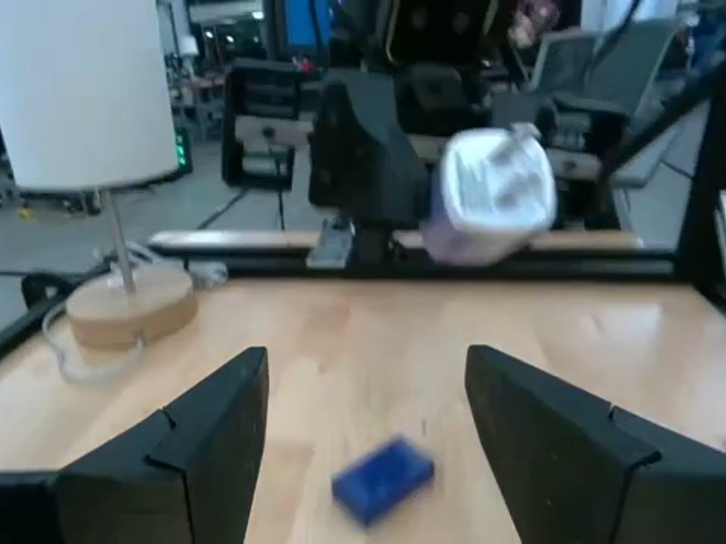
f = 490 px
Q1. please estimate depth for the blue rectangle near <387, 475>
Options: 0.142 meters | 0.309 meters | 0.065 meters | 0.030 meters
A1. 0.309 meters

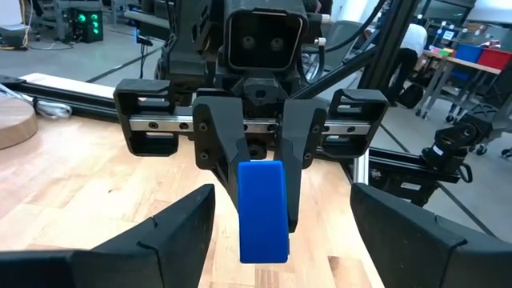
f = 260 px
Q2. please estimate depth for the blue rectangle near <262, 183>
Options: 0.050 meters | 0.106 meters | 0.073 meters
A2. 0.106 meters

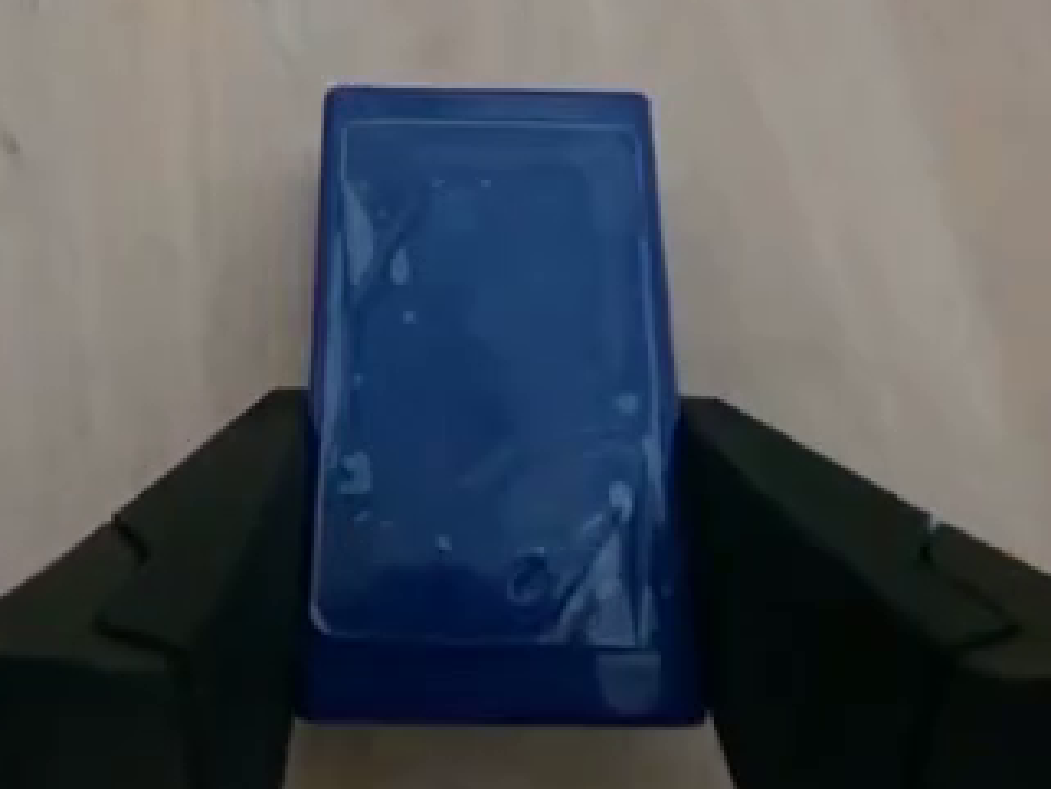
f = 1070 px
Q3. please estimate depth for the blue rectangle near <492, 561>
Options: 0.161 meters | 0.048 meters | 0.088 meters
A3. 0.088 meters

